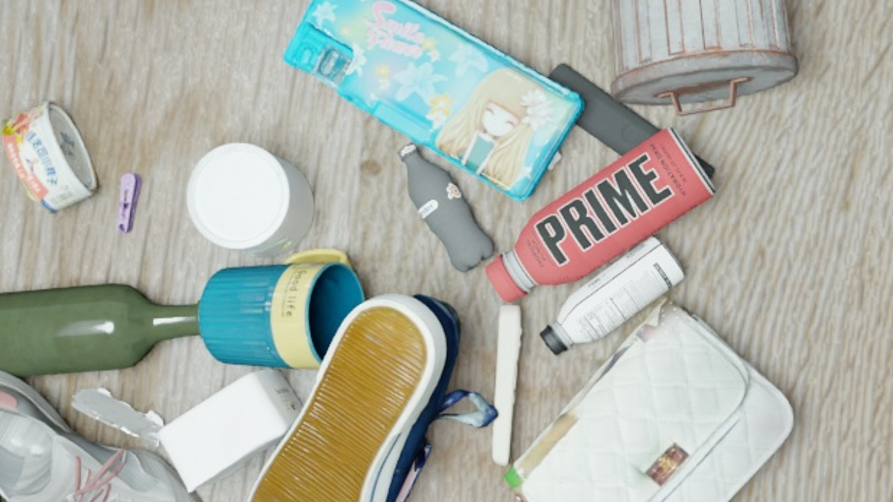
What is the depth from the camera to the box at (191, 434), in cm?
104.6
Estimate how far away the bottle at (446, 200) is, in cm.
104.5
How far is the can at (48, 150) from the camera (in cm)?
107.9
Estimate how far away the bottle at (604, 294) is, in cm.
102.0
